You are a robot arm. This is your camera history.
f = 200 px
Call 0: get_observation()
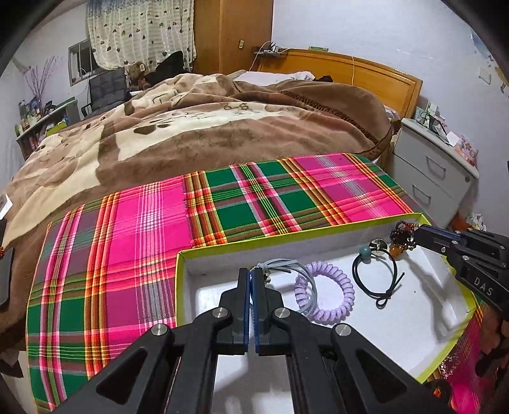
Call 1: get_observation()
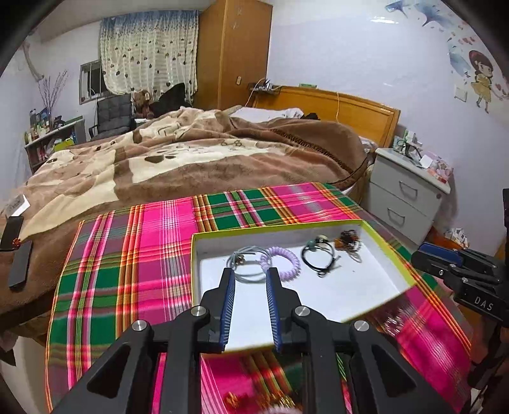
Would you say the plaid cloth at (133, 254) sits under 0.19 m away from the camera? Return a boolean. False
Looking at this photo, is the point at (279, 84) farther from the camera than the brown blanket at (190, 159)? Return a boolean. True
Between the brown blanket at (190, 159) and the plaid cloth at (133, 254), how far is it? 0.521 m.
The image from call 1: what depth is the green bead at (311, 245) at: 0.280 m.
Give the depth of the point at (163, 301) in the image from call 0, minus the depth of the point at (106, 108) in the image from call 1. -1.352 m.
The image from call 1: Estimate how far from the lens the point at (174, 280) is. 0.222 m.
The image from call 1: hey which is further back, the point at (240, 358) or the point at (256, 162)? The point at (256, 162).
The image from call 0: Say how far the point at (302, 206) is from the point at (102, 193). 0.399 m.
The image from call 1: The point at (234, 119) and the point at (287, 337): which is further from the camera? The point at (234, 119).
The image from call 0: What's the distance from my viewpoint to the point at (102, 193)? 0.329 m.
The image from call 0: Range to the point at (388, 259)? 0.171 m.
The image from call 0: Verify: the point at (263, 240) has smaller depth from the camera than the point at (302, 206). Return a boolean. True
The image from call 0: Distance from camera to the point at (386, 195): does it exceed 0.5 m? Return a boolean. False
